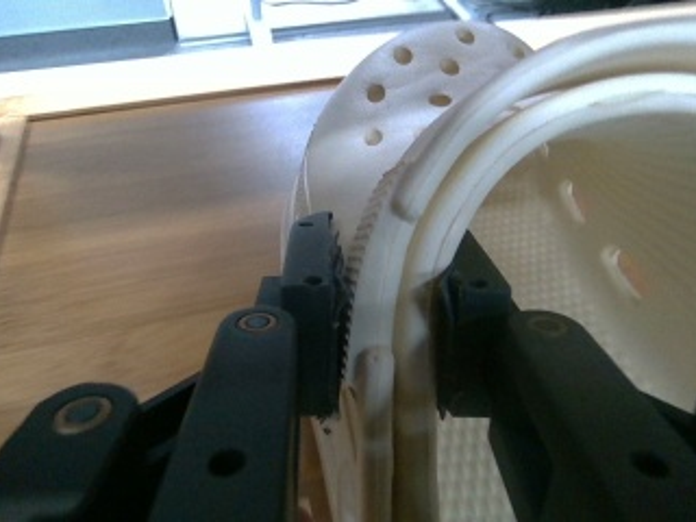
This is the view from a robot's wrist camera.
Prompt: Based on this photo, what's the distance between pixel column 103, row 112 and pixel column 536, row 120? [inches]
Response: 9.5

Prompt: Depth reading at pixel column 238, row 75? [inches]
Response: 10.7

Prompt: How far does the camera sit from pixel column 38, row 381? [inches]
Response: 6.2

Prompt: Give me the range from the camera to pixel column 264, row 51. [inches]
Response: 11.4

